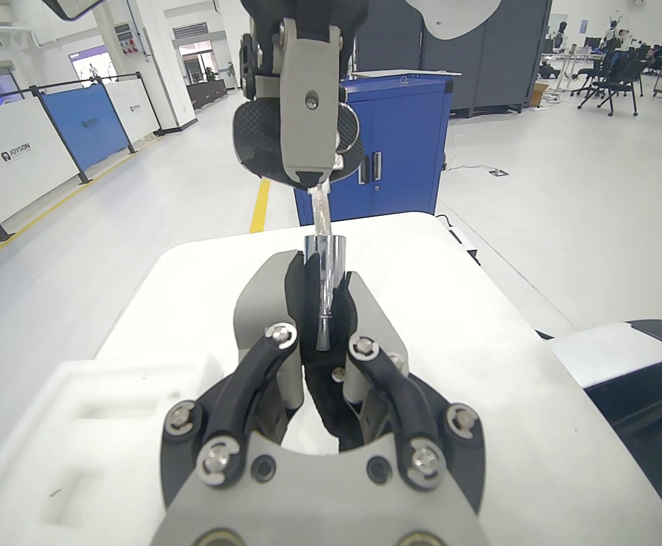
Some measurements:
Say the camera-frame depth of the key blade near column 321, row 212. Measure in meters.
Maybe 0.122 meters.
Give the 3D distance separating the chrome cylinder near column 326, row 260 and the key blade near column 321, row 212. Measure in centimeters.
My estimate is 2.3 centimeters.
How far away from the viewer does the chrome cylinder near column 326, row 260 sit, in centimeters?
Depth: 11.7 centimeters.
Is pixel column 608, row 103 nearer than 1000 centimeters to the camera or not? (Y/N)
Y
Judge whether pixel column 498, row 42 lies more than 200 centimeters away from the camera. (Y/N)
Y
